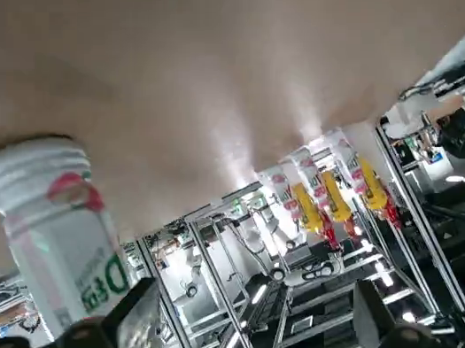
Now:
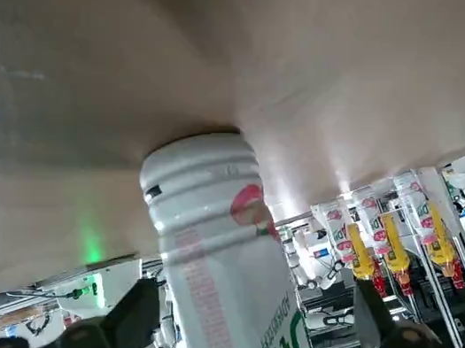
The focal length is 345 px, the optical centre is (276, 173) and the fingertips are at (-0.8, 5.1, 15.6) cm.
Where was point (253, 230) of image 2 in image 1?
[67, 206]
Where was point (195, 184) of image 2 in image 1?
[14, 180]
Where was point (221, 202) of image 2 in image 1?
[37, 190]
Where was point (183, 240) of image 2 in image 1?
[13, 220]
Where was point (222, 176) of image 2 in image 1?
[37, 171]
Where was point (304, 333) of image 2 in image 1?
[118, 272]
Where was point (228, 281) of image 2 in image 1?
[47, 244]
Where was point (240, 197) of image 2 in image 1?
[56, 184]
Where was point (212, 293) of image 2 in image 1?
[37, 254]
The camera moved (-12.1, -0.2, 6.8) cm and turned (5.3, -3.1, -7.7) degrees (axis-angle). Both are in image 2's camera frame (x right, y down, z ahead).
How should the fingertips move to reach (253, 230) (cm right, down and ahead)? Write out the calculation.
In image 1: (67, 206)
Lens distortion: small
With the camera's turn undone = (67, 206) rotated by (-5.3, 3.1, 7.7) degrees = (85, 210)
Parallax in x = 85 − 253 = -168 px
Pixels from centre = 85 − 276 = -191 px
Depth = (focal length × move right − pixels from centre × move ahead) / parallax = (345 × (-12.1) − (-191) × 6.8) / (-168) = (-4174.5 − (-1298.8)) / (-168) = -2875.7 / (-168) = 17.1 cm
Right of the camera = (x − centre x) × depth / focal length = (253 − 276) × 17.1 / 345 = -1.1 cm
Down from the camera = (y − centre y) × depth / focal length = (230 − 173) × 17.1 / 345 = 2.8 cm
Offset = (right, down, depth) − fingertips = (-1.1, 2.8, 17.1) − (-0.8, 5.1, 15.6) = (-0.3, -2.3, 1.5) cm
Between the fingers? no
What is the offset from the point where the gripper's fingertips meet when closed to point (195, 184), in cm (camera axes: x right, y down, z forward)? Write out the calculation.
In image 1: (14, 180)
Lens distortion: small
With the camera's turn undone = (14, 180) rotated by (-5.3, 3.1, 7.7) degrees = (41, 178)
Parallax in x = 41 − 195 = -154 px
Pixels from centre = 41 − 276 = -235 px
Depth = (focal length × move right − pixels from centre × move ahead) / parallax = (345 × (-12.1) − (-235) × 6.8) / (-154) = (-4174.5 − (-1598)) / (-154) = -2576.5 / (-154) = 16.7 cm
Right of the camera = (x − centre x) × depth / focal length = (195 − 276) × 16.7 / 345 = -3.9 cm
Down from the camera = (y − centre y) × depth / focal length = (184 − 173) × 16.7 / 345 = 0.5 cm
Offset = (right, down, depth) − fingertips = (-3.9, 0.5, 16.7) − (-0.8, 5.1, 15.6) = (-3.1, -4.6, 1.1) cm
Between the fingers? no
